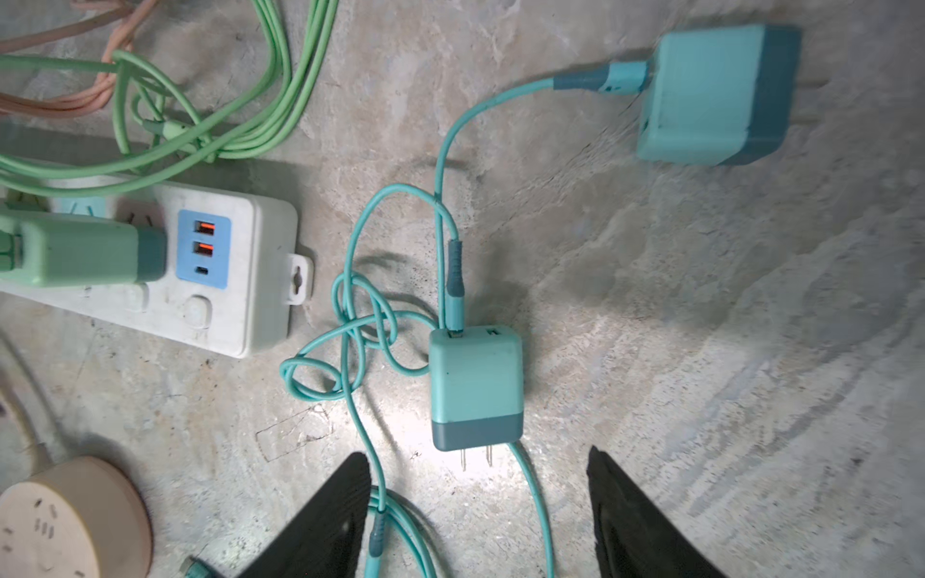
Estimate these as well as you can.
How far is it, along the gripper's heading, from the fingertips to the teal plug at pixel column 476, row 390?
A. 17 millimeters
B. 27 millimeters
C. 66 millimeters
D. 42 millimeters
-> D. 42 millimeters
